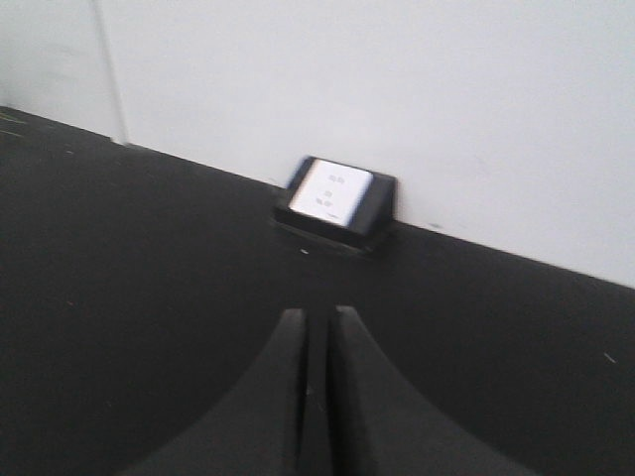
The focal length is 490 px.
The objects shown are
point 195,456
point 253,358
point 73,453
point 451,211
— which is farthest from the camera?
point 451,211

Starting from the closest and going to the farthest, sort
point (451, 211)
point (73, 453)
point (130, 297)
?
point (73, 453)
point (130, 297)
point (451, 211)

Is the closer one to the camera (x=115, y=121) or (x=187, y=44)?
(x=187, y=44)

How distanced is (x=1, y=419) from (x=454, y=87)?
0.551 metres

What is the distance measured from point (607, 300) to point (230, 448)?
576 mm

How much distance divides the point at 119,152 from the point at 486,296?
0.689m

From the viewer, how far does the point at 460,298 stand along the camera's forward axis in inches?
21.39

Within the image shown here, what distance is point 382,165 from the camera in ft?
2.166

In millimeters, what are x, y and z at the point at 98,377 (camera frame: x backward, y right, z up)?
(-460, -202, -144)

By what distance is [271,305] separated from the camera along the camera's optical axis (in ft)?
1.771

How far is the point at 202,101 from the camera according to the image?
789 millimetres

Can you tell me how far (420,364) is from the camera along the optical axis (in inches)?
18.35

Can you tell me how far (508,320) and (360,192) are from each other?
0.787ft

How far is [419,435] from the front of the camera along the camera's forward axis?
0.233 feet

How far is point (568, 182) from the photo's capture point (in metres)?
0.537

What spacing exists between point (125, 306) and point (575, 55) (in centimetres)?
53.1

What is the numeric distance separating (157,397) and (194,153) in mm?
508

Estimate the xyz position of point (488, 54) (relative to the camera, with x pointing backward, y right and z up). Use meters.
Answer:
(-0.518, 0.183, 0.179)

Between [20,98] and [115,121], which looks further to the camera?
[20,98]

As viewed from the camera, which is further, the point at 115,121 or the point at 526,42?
the point at 115,121

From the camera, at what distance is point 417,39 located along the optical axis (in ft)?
1.806

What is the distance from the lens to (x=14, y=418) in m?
0.422

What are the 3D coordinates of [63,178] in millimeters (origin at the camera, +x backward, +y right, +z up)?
(-812, -416, 74)
